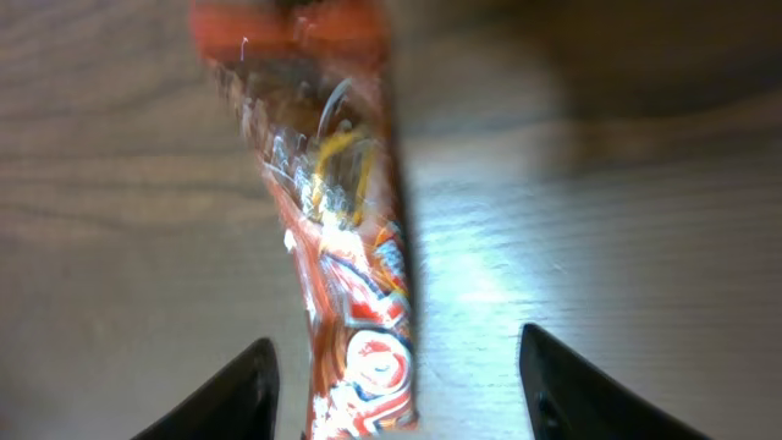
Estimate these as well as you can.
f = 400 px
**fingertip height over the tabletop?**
5.5 cm

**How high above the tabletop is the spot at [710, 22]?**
0.0 cm

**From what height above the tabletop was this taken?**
12.1 cm

